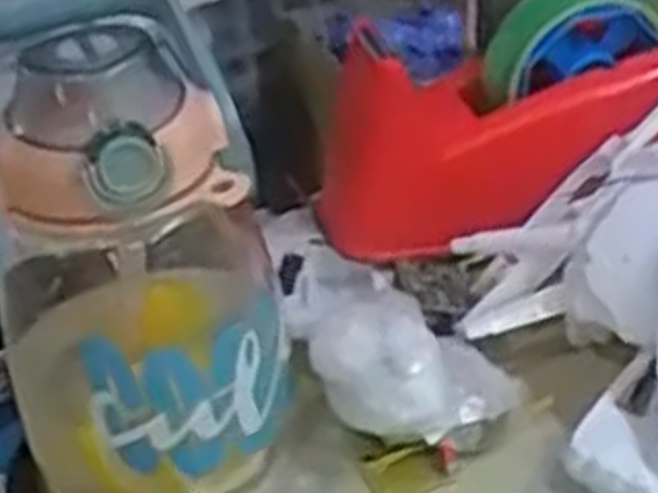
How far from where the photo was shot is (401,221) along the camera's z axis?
2.026 feet

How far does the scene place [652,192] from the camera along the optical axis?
52.0 cm

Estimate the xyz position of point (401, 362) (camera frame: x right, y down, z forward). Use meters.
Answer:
(0.028, 0.044, 0.515)

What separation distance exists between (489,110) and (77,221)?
21.3 centimetres

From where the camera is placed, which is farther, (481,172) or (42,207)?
(481,172)

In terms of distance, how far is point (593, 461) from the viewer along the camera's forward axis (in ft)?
1.636

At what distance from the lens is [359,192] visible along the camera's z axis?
61.0cm

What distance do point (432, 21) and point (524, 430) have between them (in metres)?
0.570

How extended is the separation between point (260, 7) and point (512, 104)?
0.507 meters

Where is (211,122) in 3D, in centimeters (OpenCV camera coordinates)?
(-4.3, -4.5, 49.7)

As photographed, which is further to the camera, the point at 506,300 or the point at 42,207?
the point at 506,300

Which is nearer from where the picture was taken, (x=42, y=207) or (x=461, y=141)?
(x=42, y=207)

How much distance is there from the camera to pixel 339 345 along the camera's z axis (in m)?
0.523

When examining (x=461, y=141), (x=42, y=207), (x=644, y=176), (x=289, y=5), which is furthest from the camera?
(x=289, y=5)

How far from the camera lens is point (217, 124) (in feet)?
1.645

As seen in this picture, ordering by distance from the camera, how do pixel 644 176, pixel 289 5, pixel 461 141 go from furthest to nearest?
pixel 289 5, pixel 461 141, pixel 644 176

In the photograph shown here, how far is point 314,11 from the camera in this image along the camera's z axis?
107.1cm

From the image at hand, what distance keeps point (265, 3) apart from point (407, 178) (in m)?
0.496

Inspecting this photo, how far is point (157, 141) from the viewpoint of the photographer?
46.0 centimetres

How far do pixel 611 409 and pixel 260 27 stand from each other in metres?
0.644

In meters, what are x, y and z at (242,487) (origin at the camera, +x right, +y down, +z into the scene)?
(-0.034, 0.095, 0.531)

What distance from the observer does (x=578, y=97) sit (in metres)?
0.599

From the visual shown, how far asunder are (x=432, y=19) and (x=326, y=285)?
48.4 centimetres
